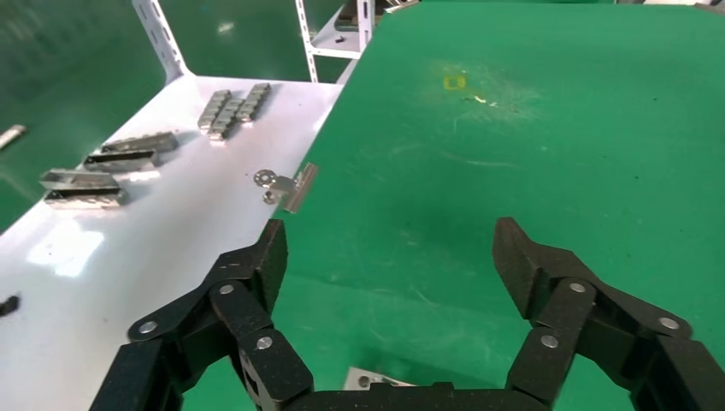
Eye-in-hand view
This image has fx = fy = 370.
Prompt: Along the viewing direction, how far away is point <105, 352>? A rough figure will do. Reply in plain English.
Response: 51 centimetres, roughly.

Prompt: Tell me the distance between point <349, 20> and point <360, 282>. A rough figure will do. Reply in plain English.
Response: About 268 centimetres apart.

Prompt: how far is point <487, 349> from point <300, 57> in real life
A rough figure will do. Reply in plain English.
Response: 304 centimetres

Prompt: Any idea how far point <586, 221> is from point <362, 221>? A rough figure will do. Reply in plain English.
Response: They're about 26 centimetres apart.

Prompt: how far away is point <360, 282> from the camera in this shot
A rough figure will do. Reply in plain English.
Response: Somewhere near 40 centimetres.

Prompt: What's the z-distance of point <362, 221> from the camera? A rough figure will do. Reply in plain English.
Response: The depth is 45 centimetres.

Prompt: Is the distance from the camera to point <487, 349> smaller than the distance from the camera to point <300, 57>? True or false?
Response: True.

Prompt: As seen in the photo, which lies farther from the camera: point <586, 221> or point <349, 20>? Reply in plain English.
Response: It's point <349, 20>.

